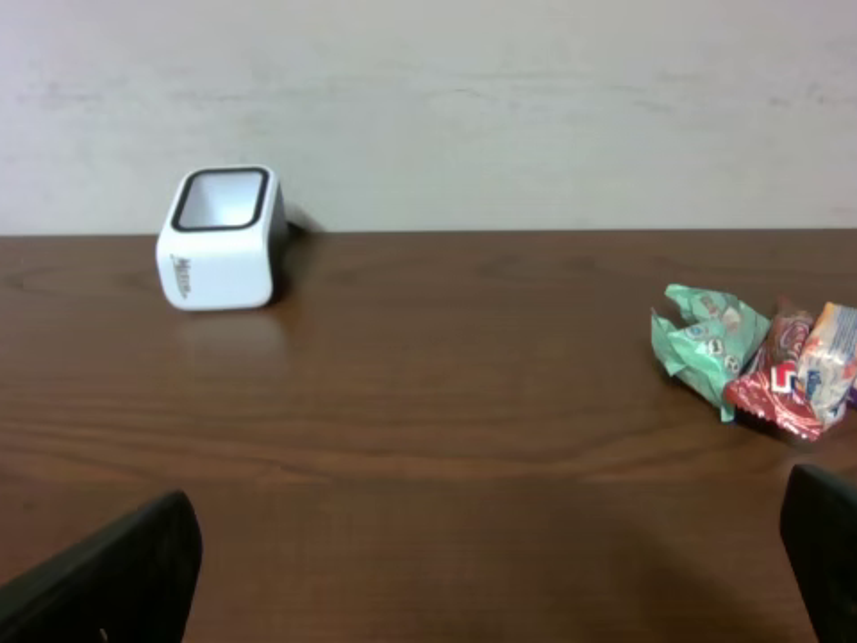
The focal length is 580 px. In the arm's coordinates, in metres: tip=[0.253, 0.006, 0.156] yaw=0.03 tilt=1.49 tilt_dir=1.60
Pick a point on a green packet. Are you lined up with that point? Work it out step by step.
Green packet: at (704, 350)
Spot straight below the gripper: below the image
Offset right in the image: about 0.137 m
Offset up in the image: about 0.236 m
Image right, in the arm's axes = (cos(yaw), sin(yaw)) = (cos(0.03), sin(0.03)) = (1.000, 0.030)
Image up, in the arm's axes = (-sin(yaw), cos(yaw)) = (-0.030, 1.000)
Move = offset right * image right + offset up * image up = 0.137 * (1.000, 0.030) + 0.236 * (-0.030, 1.000) = (0.130, 0.240) m
Target = tip + move = (0.253, 0.006) + (0.130, 0.240) = (0.383, 0.246) m
Distance to move = sqrt(0.130^2 + 0.240^2) = 0.273 m
Lined up (within 0.02 m)? 0.273 >= 0.02, so no
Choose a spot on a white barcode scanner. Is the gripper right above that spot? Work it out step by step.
White barcode scanner: at (220, 249)
Spot straight below the gripper: below the image
Offset right in the image: about -0.202 m
Offset up in the image: about 0.349 m
Image right, in the arm's axes = (cos(yaw), sin(yaw)) = (cos(0.03), sin(0.03)) = (1.000, 0.030)
Image up, in the arm's axes = (-sin(yaw), cos(yaw)) = (-0.030, 1.000)
Move = offset right * image right + offset up * image up = -0.202 * (1.000, 0.030) + 0.349 * (-0.030, 1.000) = (-0.212, 0.343) m
Target = tip + move = (0.253, 0.006) + (-0.212, 0.343) = (0.041, 0.349) m
Distance to move = sqrt((-0.212)^2 + 0.343^2) = 0.403 m
Lined up (within 0.02 m)? 0.403 >= 0.02, so no
